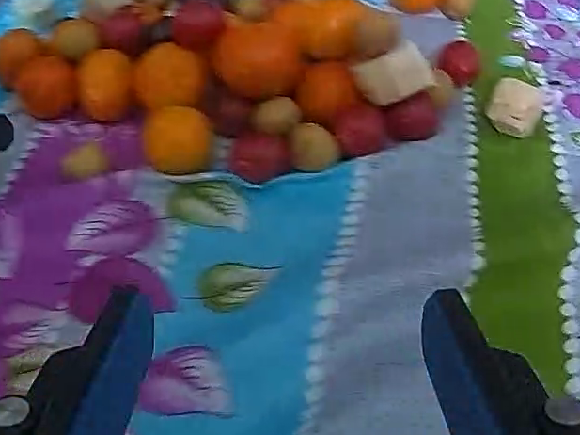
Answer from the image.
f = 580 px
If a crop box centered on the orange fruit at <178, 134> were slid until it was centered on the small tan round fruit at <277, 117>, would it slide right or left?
Right.
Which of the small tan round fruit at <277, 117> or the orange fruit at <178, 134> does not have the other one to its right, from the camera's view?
The small tan round fruit.
